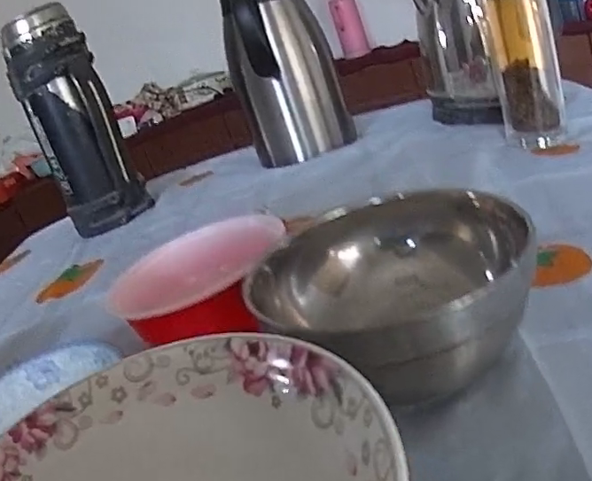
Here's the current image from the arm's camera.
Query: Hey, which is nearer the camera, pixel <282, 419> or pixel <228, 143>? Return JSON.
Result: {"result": "pixel <282, 419>"}
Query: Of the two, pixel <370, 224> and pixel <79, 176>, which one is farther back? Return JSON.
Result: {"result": "pixel <79, 176>"}
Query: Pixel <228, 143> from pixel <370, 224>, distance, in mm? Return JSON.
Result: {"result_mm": 2181}
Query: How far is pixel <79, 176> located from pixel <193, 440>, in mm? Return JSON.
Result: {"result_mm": 592}
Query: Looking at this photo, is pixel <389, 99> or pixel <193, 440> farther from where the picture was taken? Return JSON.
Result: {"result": "pixel <389, 99>"}
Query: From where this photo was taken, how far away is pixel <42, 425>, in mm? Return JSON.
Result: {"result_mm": 184}
